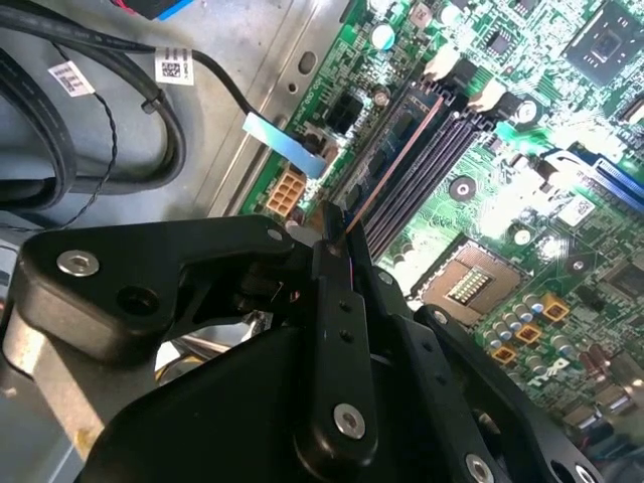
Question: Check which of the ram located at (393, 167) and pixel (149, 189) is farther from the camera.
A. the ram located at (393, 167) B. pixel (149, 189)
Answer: B

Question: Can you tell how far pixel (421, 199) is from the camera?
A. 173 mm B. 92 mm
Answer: A

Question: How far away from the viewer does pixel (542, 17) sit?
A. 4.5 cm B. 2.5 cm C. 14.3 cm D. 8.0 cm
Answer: C

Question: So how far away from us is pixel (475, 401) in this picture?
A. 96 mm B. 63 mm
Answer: A

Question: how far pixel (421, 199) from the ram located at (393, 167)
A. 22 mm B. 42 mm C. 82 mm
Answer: A

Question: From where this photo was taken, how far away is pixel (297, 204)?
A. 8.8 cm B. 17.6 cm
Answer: B

